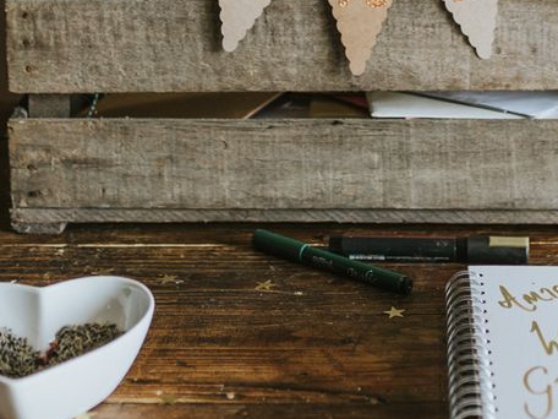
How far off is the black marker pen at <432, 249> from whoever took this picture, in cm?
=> Approx. 122.2 cm
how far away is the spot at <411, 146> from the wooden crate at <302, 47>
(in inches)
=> Approx. 4.1 in
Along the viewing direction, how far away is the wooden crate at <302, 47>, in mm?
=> Approx. 1229 mm
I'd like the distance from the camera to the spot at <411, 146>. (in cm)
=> Approx. 125.2 cm
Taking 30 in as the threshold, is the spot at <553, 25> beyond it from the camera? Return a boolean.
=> True
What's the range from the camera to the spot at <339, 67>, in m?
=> Approx. 1.230 m
